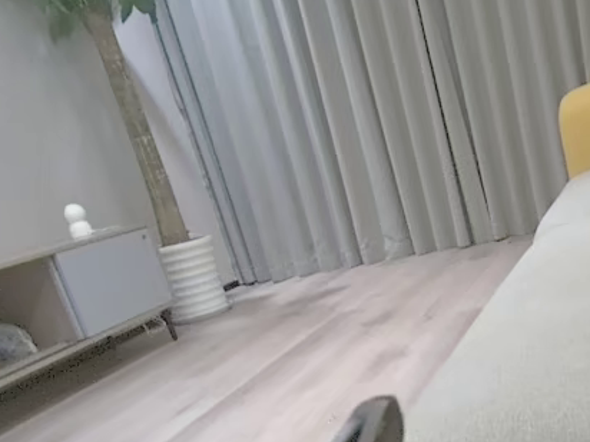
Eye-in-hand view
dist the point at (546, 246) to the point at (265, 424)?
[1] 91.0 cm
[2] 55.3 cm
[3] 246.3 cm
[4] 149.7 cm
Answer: 1
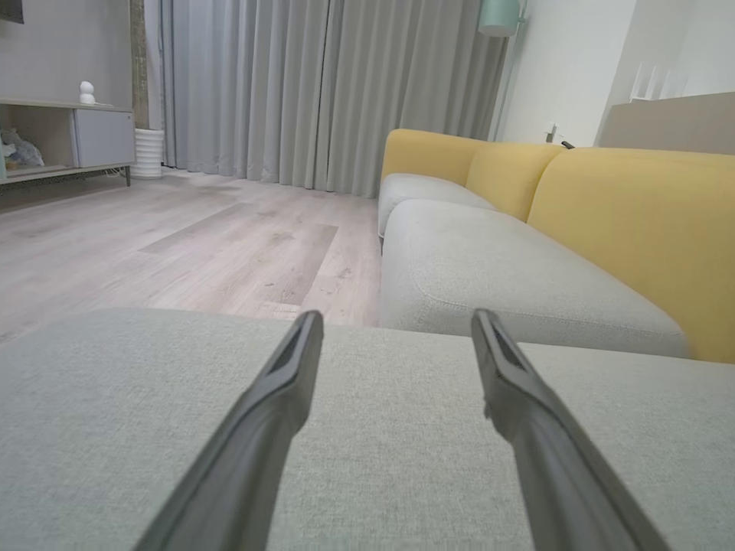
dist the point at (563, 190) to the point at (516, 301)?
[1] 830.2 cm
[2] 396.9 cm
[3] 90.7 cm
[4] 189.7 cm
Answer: 3
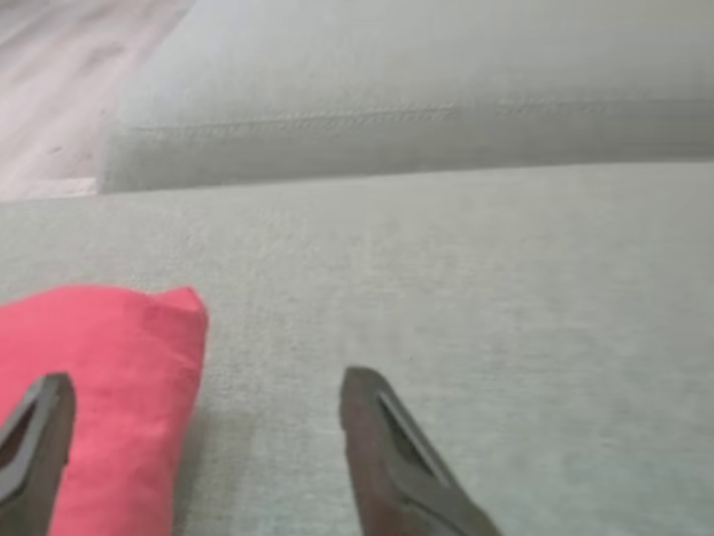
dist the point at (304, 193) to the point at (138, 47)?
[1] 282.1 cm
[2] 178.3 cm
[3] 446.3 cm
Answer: 2
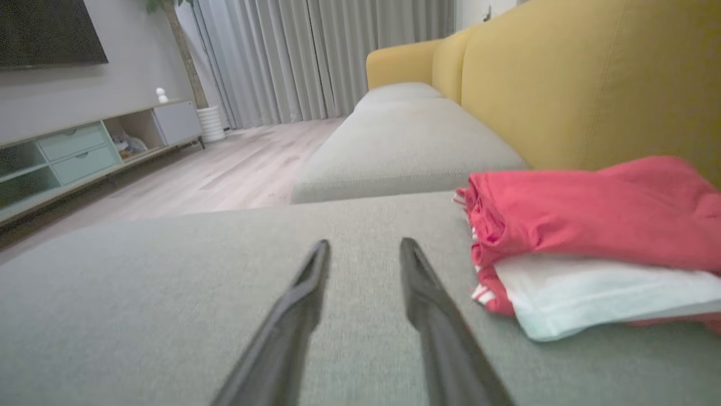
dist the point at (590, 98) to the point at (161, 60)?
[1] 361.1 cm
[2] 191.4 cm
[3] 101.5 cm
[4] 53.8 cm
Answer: 1
